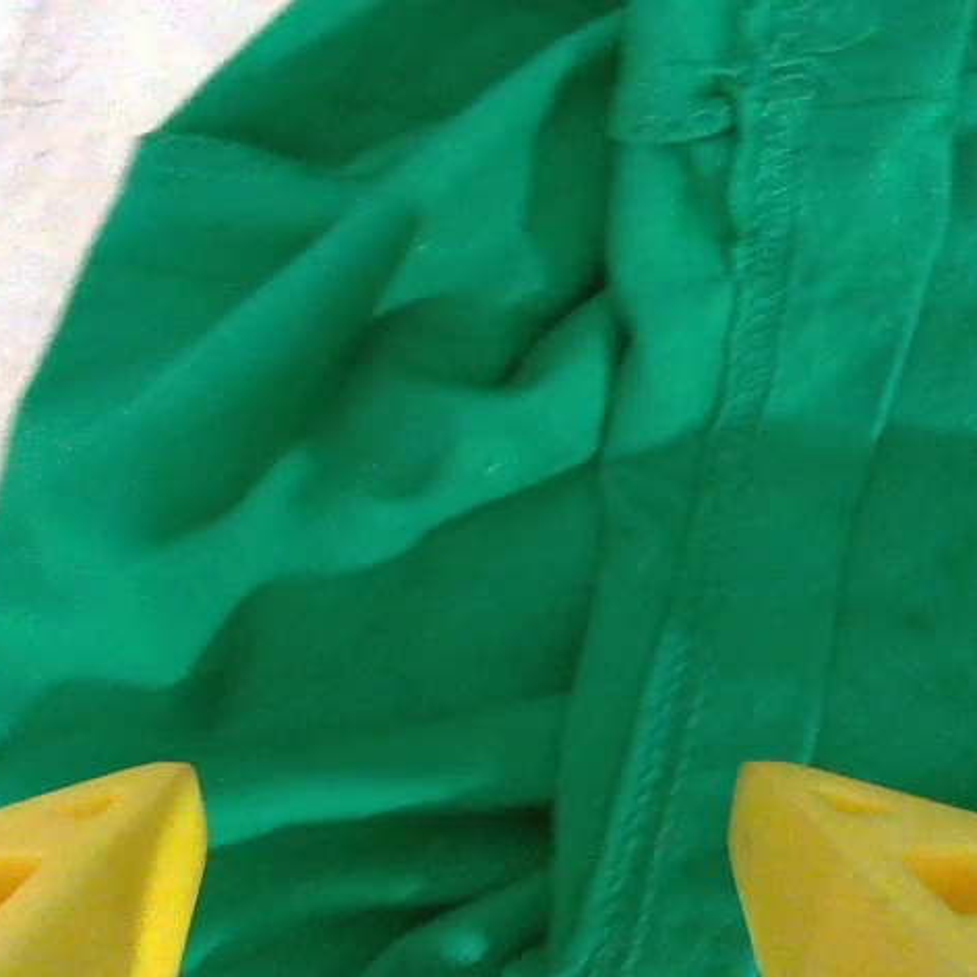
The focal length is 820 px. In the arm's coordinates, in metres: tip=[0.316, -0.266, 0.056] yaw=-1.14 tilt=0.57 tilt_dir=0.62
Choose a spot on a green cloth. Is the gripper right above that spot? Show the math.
Green cloth: pixel (566, 408)
Spot straight below the gripper: (487, 757)
Error right in the image ≈ 0.013 m
Error up in the image ≈ 0.051 m
Image right, in the arm's axes = (cos(yaw), sin(yaw)) = (cos(-1.14), sin(-1.14)) = (0.418, -0.909)
Image up, in the arm's axes = (-sin(yaw), cos(yaw)) = (0.909, 0.418)
Move = error right · image right + error up · image up = 0.013 · (0.418, -0.909) + 0.051 · (0.909, 0.418) = (0.052, 0.010) m
New position = tip + move = (0.316, -0.266) + (0.052, 0.010) = (0.368, -0.256) m
Distance to move = √(0.052² + 0.010²) = 0.053 m
Lined up (within 0.02 m)? 0.053 ≥ 0.02, so no
